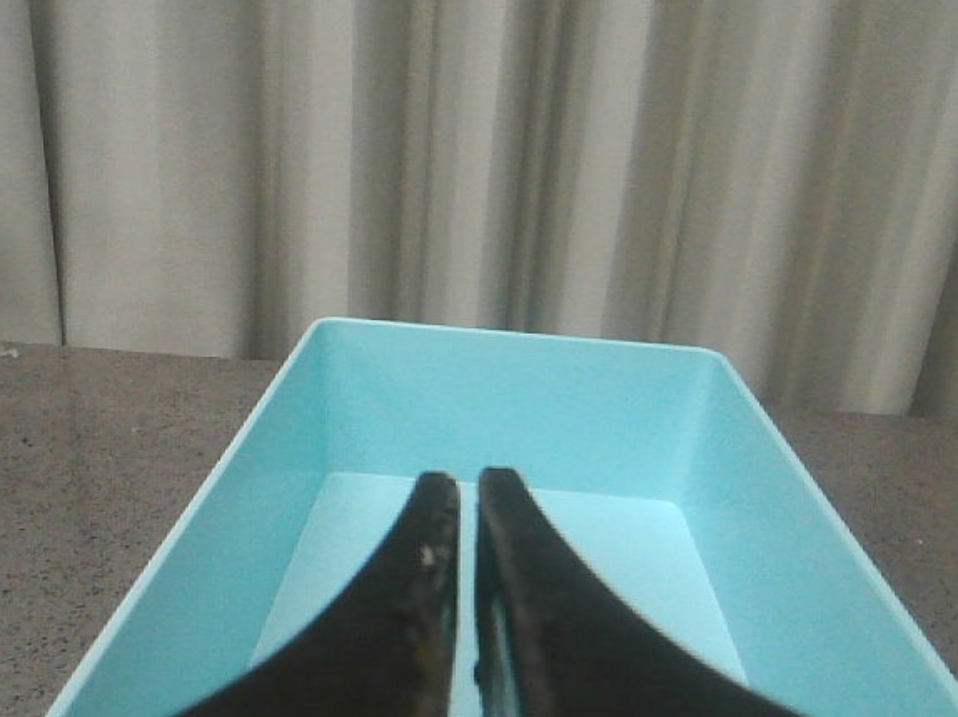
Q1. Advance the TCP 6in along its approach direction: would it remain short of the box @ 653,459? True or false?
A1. true

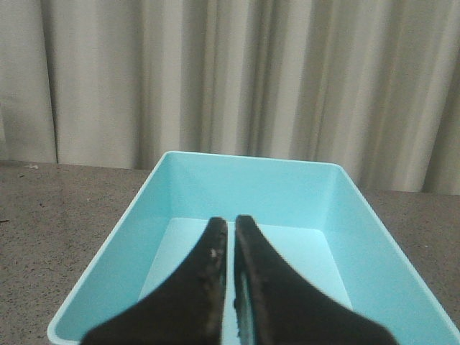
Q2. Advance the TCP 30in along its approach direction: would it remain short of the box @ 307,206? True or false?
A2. false

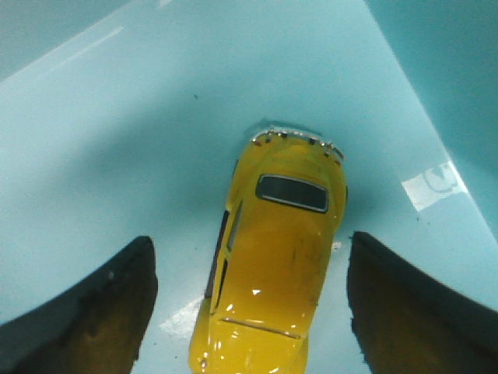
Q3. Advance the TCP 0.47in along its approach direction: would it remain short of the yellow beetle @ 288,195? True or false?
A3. true

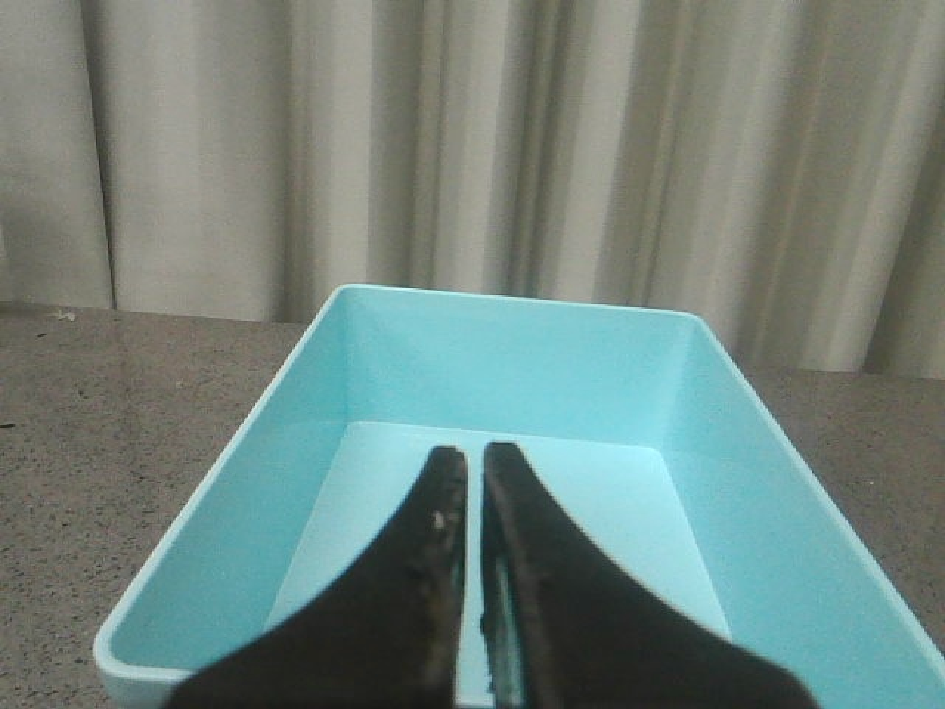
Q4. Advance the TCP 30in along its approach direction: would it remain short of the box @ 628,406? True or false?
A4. false

